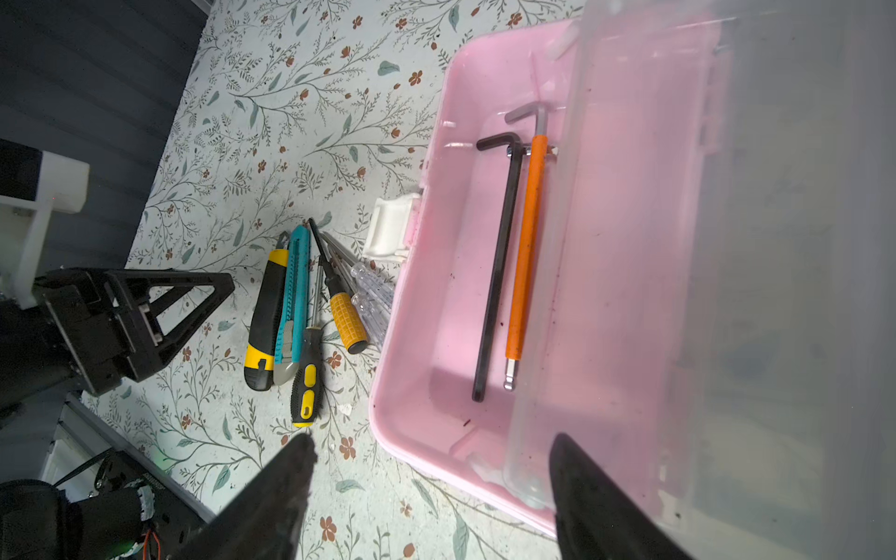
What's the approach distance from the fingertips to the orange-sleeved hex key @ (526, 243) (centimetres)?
15.4cm forward.
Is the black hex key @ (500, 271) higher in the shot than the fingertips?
Yes.
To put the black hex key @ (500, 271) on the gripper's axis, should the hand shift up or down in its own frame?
For pointing at the black hex key @ (500, 271), the required vertical shift in the tool frame is down.
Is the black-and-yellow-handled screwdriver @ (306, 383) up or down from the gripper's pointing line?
For pointing at the black-and-yellow-handled screwdriver @ (306, 383), the required vertical shift in the end effector's frame is down.
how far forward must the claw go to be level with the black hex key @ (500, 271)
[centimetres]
15.6cm.
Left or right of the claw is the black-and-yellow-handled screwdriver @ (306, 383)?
The black-and-yellow-handled screwdriver @ (306, 383)? left.
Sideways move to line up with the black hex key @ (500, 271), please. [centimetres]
Roughly 5.5cm to the right for the black hex key @ (500, 271).
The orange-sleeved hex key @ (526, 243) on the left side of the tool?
no
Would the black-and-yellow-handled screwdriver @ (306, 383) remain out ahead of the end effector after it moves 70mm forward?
yes
